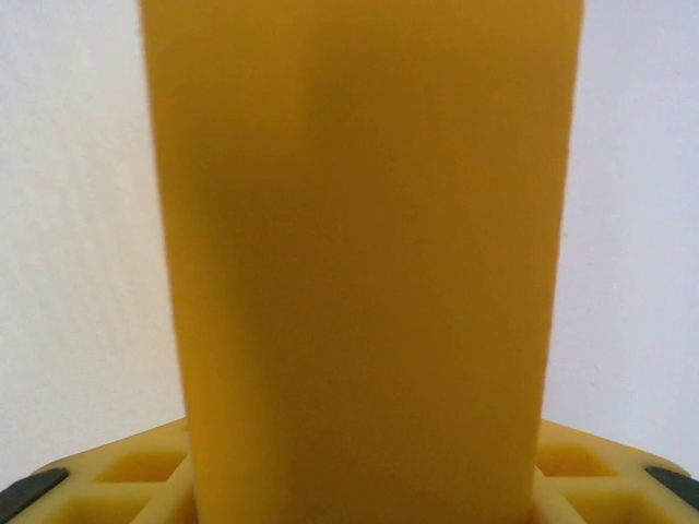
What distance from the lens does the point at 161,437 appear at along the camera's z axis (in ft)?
0.246

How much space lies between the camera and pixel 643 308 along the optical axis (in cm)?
25.0

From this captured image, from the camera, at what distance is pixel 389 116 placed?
4.3 cm

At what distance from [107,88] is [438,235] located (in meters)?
0.109

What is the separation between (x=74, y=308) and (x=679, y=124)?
29.2 cm

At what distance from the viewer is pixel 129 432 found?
13.2 centimetres

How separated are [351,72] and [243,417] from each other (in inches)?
1.53

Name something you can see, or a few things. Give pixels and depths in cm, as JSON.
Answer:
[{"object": "paper box", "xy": [360, 251], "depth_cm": 4.5}]

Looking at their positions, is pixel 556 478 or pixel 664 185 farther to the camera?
pixel 664 185

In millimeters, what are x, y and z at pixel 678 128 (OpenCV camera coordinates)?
(177, -72, 229)

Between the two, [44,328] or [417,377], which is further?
[44,328]

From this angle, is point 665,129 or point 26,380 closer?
point 26,380

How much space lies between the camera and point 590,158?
0.203 m

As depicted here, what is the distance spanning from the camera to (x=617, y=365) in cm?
25.0

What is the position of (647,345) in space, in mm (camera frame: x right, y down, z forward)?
(182, 52, 260)

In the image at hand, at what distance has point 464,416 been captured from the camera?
2.00 inches

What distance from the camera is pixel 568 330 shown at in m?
0.222

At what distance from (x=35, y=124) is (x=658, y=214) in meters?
0.284
